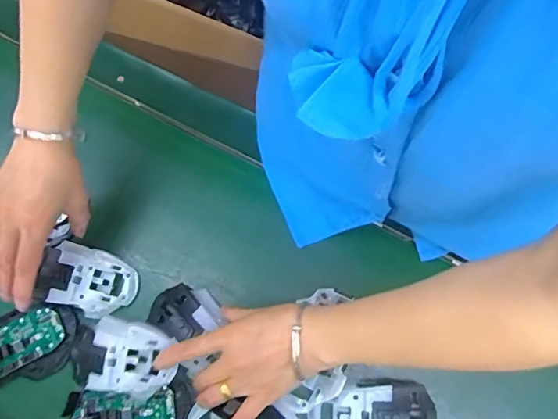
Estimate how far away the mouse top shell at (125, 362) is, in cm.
45.3
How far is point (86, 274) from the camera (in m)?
0.462
